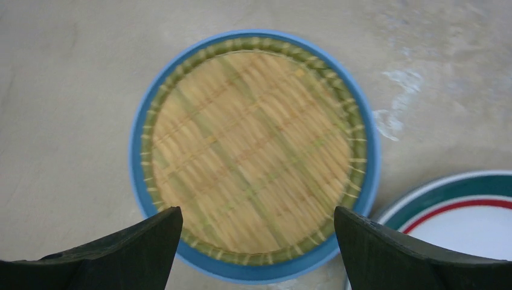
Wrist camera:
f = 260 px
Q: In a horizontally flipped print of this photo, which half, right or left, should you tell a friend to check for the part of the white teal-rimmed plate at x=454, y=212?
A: Left.
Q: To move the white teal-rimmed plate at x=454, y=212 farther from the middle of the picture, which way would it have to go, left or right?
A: Right.
